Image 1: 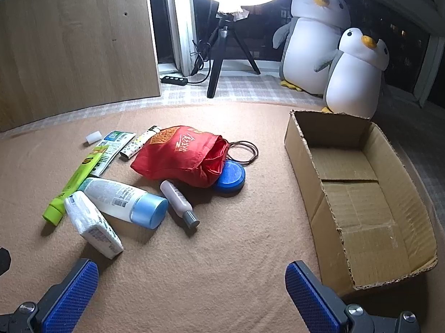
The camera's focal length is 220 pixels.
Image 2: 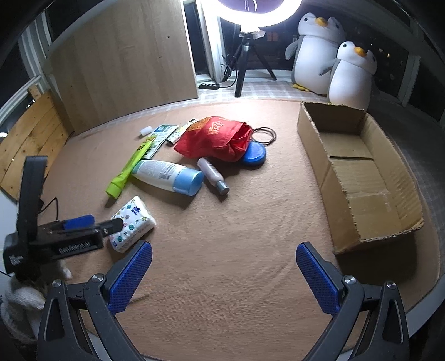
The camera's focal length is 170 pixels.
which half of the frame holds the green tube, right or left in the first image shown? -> Left
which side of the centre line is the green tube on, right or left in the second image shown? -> Left
